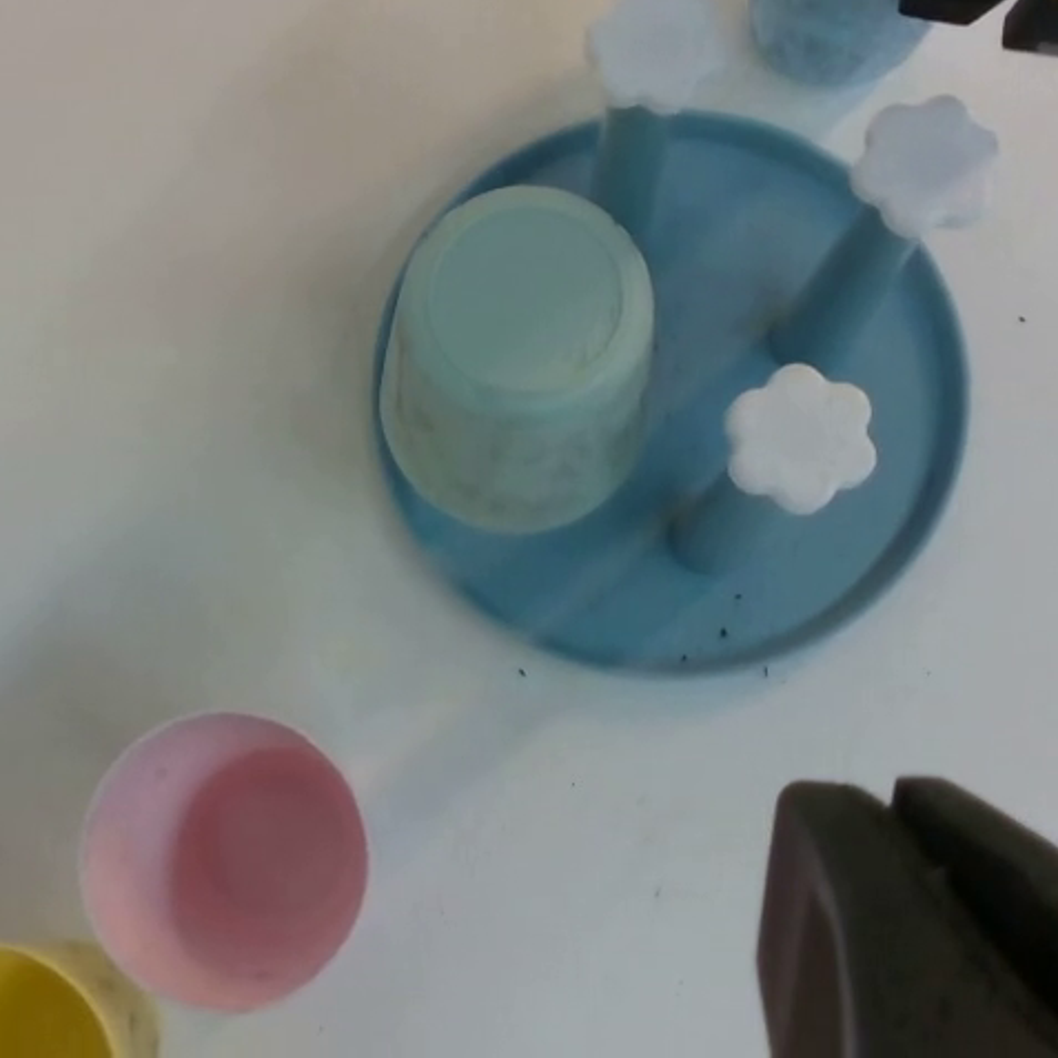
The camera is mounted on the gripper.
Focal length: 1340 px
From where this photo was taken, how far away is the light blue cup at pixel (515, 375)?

Roughly 12.2 inches from the viewpoint.

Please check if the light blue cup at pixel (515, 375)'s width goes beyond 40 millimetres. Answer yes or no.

yes

